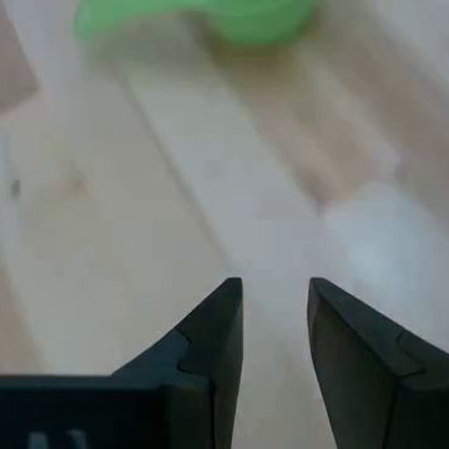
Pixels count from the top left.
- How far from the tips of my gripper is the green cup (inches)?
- Approx. 5.5 inches
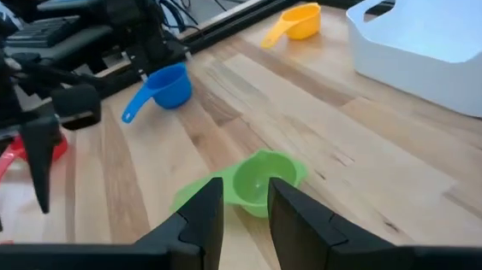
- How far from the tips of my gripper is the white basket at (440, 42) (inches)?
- Approx. 17.0 inches
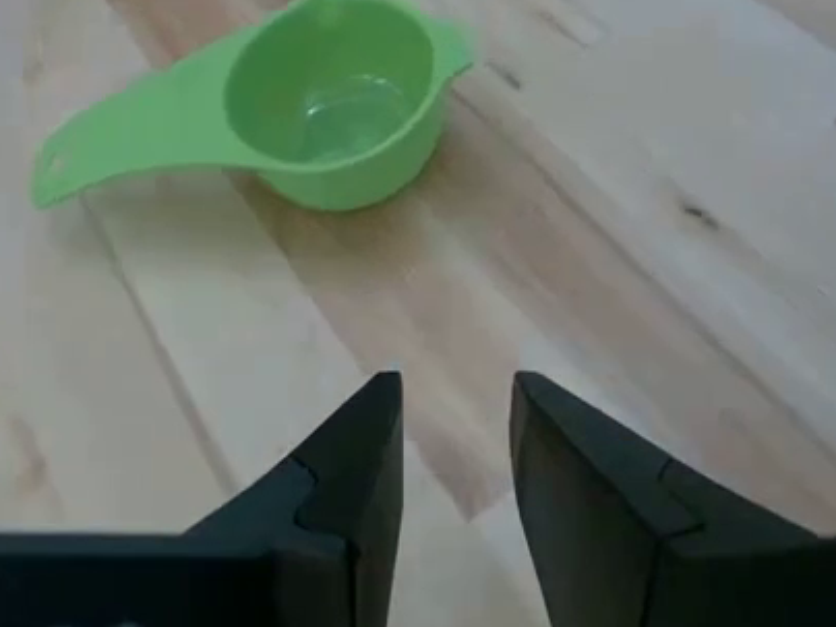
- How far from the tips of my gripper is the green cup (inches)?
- Approx. 5.4 inches
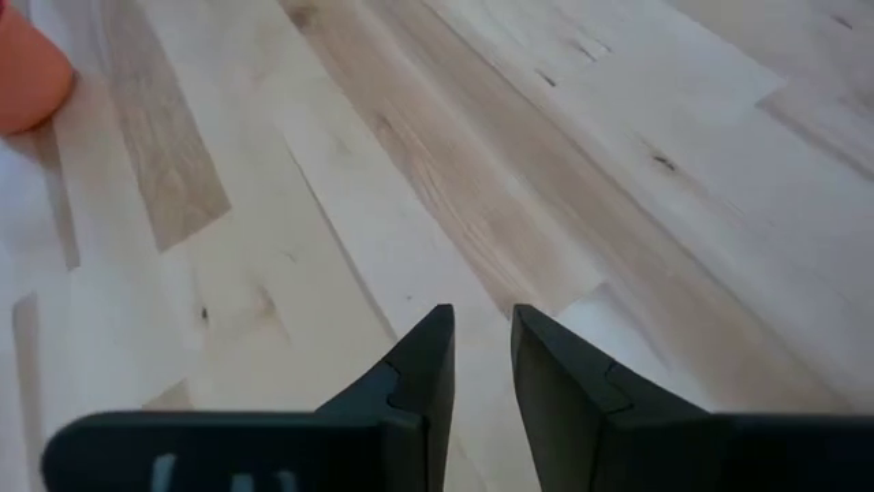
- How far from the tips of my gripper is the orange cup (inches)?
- Approx. 14.2 inches
